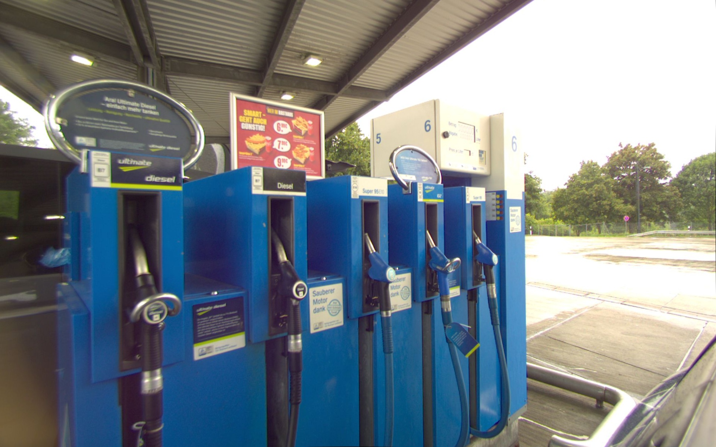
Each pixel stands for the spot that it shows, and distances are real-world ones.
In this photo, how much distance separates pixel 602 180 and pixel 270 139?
192ft

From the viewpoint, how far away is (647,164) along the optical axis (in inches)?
1912

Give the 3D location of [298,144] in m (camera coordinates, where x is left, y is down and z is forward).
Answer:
(0.25, -0.33, 1.70)

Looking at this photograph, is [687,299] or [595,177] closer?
[687,299]

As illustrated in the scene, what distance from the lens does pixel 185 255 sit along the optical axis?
2.27 meters

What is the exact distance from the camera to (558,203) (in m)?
55.3

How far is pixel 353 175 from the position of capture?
1.56 metres

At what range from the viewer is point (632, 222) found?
5040 cm

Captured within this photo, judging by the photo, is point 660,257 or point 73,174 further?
point 660,257

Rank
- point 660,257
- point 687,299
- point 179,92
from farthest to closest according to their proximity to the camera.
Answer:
point 660,257 → point 687,299 → point 179,92

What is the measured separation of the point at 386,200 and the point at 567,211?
5832 centimetres

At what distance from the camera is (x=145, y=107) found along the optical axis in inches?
39.8

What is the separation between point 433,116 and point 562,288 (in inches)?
308

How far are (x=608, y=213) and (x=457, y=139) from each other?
191 feet

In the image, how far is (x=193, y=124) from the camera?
1.16 m

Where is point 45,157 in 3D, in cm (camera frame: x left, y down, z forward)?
(161, -31, 193)

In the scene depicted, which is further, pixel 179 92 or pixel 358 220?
pixel 358 220

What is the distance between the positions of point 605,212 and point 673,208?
24.0 ft

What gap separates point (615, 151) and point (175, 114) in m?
68.1

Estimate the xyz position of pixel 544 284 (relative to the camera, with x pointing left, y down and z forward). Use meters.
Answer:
(-4.50, 1.48, 8.69)

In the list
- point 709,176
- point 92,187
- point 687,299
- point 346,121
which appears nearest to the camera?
point 346,121

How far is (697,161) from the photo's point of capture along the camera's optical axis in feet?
162

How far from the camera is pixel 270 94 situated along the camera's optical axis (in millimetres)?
1298
